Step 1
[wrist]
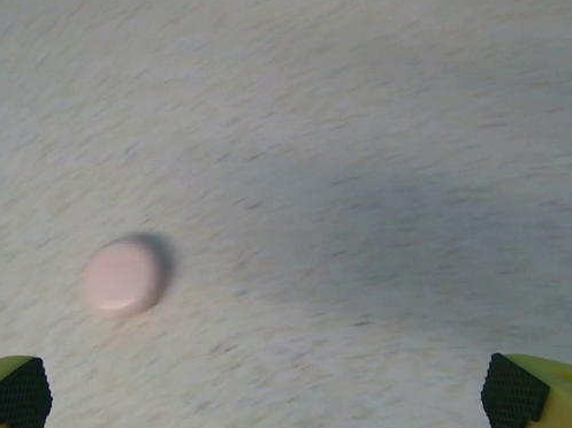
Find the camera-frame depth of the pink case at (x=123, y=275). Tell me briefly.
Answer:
Roughly 10.8 inches.
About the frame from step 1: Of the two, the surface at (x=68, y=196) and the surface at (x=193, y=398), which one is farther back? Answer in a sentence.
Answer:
The surface at (x=68, y=196) is further.
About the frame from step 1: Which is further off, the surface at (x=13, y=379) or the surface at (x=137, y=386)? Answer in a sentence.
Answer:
The more distant is the surface at (x=137, y=386).
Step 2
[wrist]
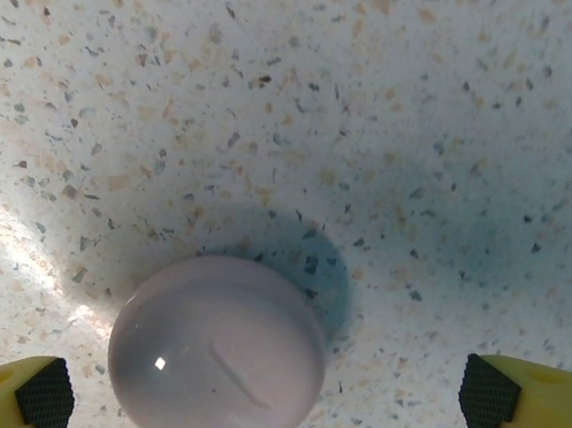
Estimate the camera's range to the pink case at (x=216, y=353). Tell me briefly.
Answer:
Somewhere near 3.8 inches.
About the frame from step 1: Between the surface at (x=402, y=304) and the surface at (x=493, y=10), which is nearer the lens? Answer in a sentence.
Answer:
The surface at (x=402, y=304) is closer to the camera.
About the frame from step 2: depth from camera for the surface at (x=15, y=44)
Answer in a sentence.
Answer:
I'd estimate 3.5 inches.
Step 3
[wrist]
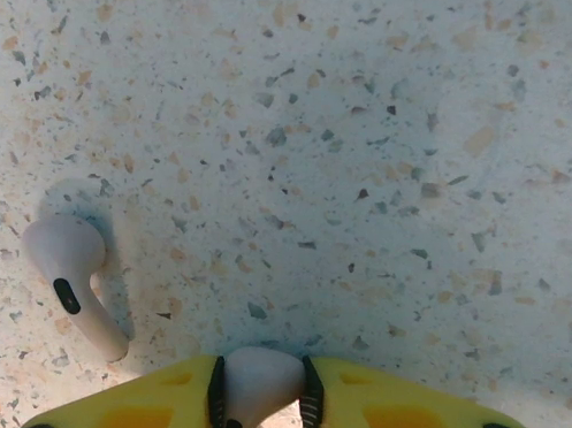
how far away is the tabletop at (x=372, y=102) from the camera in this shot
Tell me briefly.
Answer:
Approximately 3.1 inches.
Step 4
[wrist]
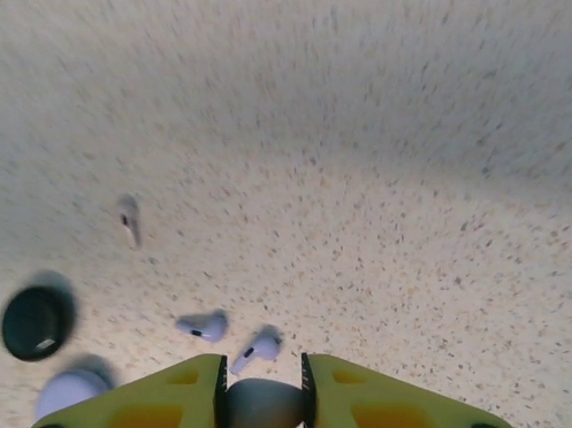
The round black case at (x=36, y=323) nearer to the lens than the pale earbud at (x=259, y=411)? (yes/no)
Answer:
No
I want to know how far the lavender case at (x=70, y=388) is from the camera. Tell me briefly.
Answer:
About 10.5 inches from the camera.
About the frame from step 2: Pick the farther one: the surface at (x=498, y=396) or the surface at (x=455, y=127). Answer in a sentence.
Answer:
The surface at (x=455, y=127) is the more distant one.
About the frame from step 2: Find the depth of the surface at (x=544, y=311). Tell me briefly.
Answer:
4.8 inches from the camera.
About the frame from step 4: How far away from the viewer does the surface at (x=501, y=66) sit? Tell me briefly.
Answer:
Somewhere near 11.2 inches.
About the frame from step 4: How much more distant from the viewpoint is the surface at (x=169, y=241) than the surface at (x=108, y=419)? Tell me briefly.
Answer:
Approximately 9.1 inches.
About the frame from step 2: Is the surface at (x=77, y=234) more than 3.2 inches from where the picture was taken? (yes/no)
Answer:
Yes
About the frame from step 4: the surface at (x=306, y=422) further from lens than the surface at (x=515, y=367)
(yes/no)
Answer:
No
